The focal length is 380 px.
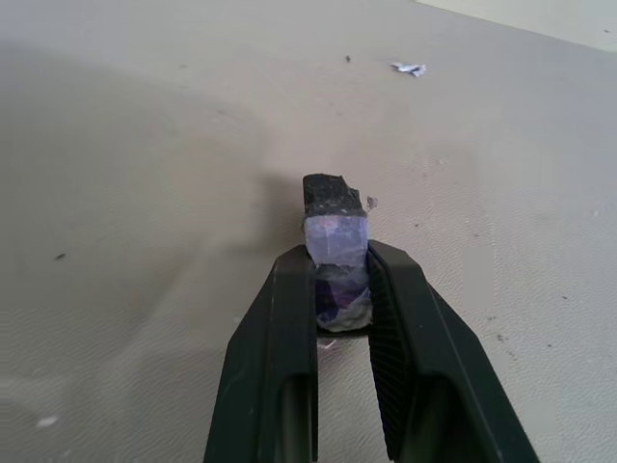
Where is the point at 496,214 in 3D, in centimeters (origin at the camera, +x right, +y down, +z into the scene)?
(6.5, -0.5, 12.5)

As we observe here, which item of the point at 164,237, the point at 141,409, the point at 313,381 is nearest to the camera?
the point at 313,381

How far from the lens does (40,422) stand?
77mm

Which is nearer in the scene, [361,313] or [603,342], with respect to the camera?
[361,313]

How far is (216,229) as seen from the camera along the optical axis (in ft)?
0.350

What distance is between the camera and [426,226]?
0.118 m

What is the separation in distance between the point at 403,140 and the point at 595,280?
3.03 inches

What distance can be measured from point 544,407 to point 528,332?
0.77 inches

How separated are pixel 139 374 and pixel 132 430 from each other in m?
0.011

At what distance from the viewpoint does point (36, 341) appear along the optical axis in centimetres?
8.4

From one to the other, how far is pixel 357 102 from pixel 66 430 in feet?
0.430

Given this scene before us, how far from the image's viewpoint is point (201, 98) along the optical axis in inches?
5.15

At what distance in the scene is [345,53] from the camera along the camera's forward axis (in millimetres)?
157

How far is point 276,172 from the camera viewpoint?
0.120m

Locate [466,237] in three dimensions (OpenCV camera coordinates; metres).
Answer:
(0.051, 0.002, 0.118)

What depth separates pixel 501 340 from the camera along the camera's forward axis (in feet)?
0.335

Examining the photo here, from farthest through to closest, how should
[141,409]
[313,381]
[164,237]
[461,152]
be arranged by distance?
[461,152] > [164,237] > [141,409] > [313,381]

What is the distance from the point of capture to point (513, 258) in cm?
11.7

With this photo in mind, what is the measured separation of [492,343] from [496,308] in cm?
1.1

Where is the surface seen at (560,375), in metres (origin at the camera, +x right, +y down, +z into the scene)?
(0.069, 0.039, 0.100)

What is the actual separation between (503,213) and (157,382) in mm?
116

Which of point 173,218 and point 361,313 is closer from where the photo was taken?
point 361,313

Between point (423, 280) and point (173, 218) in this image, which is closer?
point (423, 280)
